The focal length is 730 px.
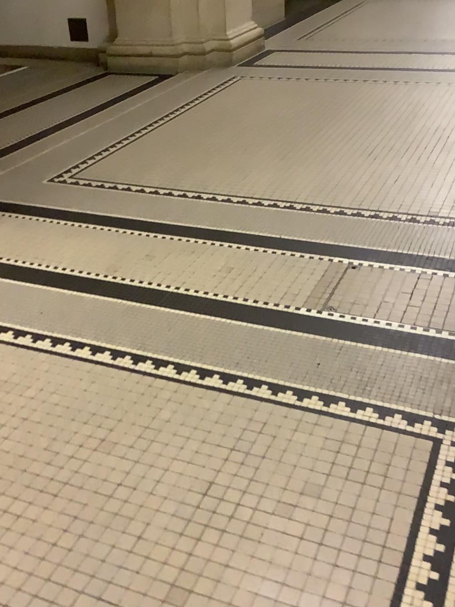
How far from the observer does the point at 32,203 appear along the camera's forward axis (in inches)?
142

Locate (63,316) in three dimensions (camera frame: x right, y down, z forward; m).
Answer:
(-0.59, 0.05, 2.61)

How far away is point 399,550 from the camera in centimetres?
164

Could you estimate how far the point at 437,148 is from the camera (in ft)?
13.5

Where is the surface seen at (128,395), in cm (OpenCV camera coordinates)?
(-29, 27, 218)

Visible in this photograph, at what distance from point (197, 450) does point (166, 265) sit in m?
1.14

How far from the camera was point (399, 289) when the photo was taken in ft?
8.73

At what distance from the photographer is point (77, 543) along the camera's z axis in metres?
1.69

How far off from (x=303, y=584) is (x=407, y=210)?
2.17 meters

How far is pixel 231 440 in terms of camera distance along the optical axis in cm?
198

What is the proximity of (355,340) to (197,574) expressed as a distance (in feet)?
3.40

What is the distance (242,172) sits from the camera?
394 cm

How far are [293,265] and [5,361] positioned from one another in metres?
1.17

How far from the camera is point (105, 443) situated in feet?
6.55

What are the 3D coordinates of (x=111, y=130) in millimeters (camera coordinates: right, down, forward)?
(-750, -1116, 4671)

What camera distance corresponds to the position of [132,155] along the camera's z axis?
13.9ft

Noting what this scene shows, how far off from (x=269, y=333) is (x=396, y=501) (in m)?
0.82
